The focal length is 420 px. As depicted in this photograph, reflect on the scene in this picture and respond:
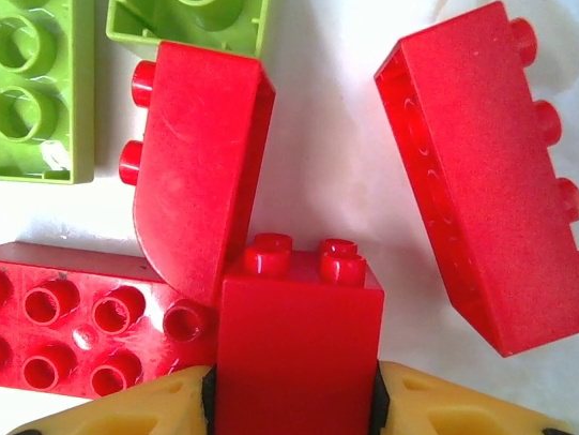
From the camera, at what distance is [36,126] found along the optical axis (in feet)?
0.323

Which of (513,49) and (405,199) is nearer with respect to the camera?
(513,49)

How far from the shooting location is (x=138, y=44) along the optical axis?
0.086m

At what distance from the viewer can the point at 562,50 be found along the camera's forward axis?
0.338 feet

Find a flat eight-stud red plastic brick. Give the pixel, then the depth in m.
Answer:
(55, 329), 0.099 m

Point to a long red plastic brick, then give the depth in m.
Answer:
[488,179], 0.077 m

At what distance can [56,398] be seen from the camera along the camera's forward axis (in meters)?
0.120

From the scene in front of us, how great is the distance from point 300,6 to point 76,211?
79mm

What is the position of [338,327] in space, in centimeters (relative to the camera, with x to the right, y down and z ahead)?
(1.0, 2.1, 8.2)

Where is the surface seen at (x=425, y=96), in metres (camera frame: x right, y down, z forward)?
(0.025, -0.022, 0.076)

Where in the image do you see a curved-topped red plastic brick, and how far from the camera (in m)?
(199,168), 0.079 m

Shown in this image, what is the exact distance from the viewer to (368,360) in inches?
3.24

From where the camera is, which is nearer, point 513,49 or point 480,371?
point 513,49

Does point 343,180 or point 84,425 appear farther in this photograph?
point 343,180

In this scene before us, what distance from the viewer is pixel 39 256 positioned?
0.105 metres

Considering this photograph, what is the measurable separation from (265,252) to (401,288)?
45mm

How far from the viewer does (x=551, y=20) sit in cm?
10.2

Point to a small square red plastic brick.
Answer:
[295, 329]

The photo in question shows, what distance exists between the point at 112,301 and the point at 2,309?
27 mm

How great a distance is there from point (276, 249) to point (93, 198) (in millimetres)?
57

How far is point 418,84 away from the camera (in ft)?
0.249
